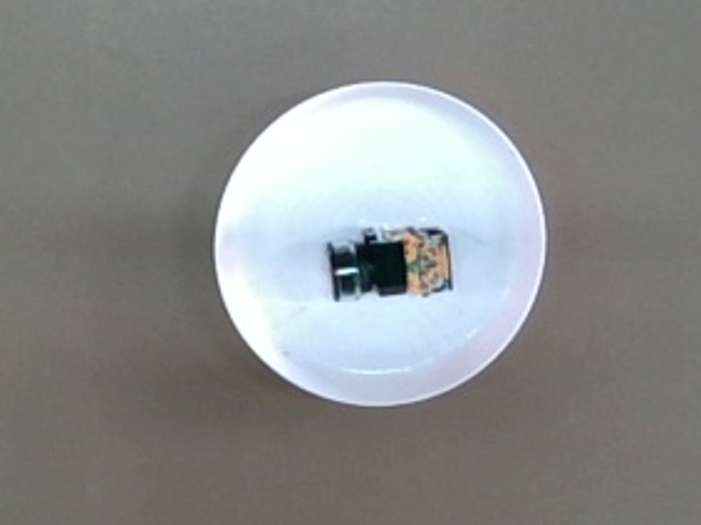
the orange switch @ 390,268 z-depth ... 53.4 centimeters
distance between the orange switch @ 390,268 and the point at 395,266 ... 0.3 centimeters
the small white plate @ 288,338 distance from lens ... 56.5 centimeters
depth at the point at 370,50 ... 53.7 centimeters
the point at 226,248 camera range ... 54.1 centimeters
the point at 137,35 depth (from camera) ... 52.5 centimeters
camera range to the point at 162,45 ... 52.7 centimeters
d(the small white plate @ 288,338, the point at 454,290) ... 10.1 centimeters
